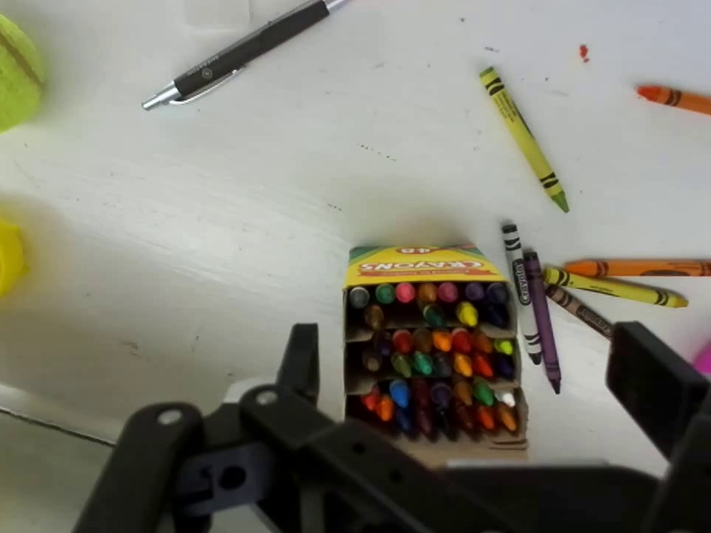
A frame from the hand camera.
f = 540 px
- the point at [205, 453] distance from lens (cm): 11
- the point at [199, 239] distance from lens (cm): 32
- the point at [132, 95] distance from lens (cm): 30
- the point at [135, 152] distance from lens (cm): 31
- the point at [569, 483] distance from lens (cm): 9
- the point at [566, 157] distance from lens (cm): 30
